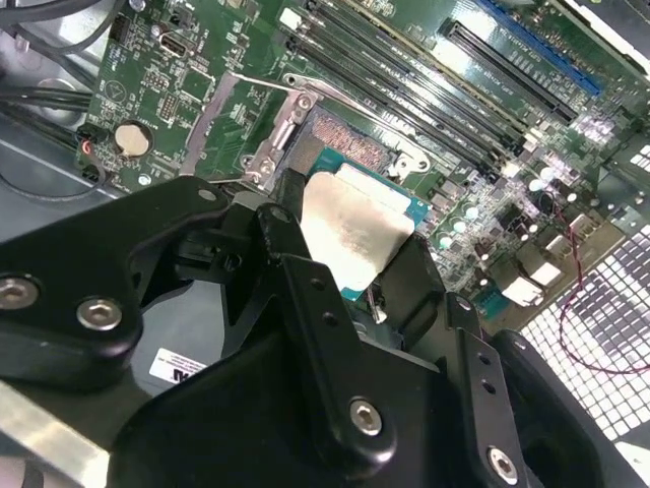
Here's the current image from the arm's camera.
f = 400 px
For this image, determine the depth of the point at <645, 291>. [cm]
Around 22 cm

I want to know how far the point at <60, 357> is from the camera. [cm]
Around 5 cm

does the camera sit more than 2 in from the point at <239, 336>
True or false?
True

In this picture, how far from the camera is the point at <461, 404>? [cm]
Around 8 cm

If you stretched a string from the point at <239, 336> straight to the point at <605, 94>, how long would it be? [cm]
Around 25 cm

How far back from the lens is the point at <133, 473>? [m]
Around 0.05 m

